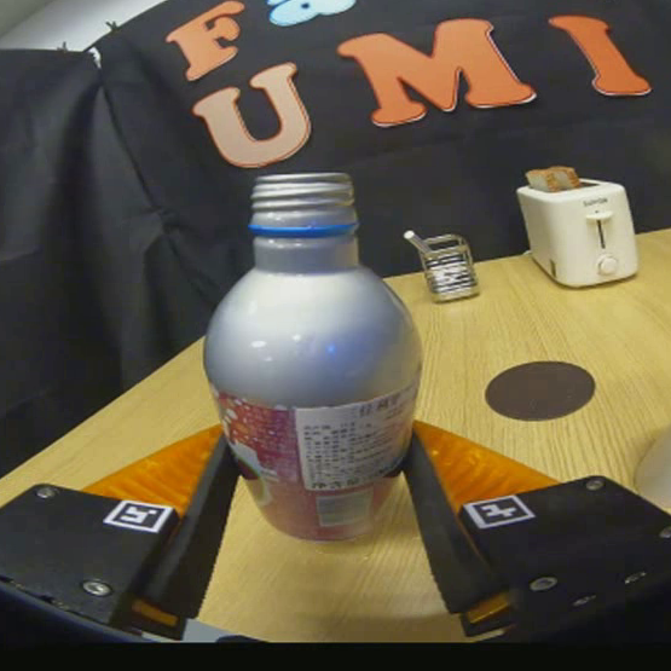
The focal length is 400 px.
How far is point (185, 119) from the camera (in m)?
1.07
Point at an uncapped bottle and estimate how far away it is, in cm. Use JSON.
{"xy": [313, 357], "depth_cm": 9.6}
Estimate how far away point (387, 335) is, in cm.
10.3
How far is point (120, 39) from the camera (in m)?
0.99
